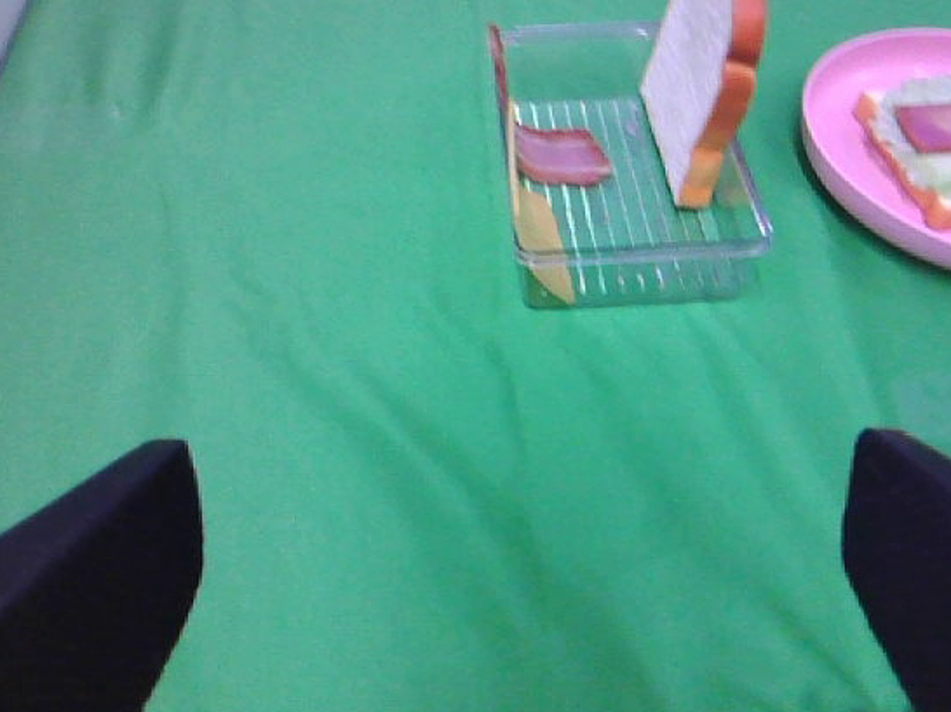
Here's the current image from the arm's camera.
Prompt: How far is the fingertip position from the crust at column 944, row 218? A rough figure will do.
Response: About 449 millimeters.

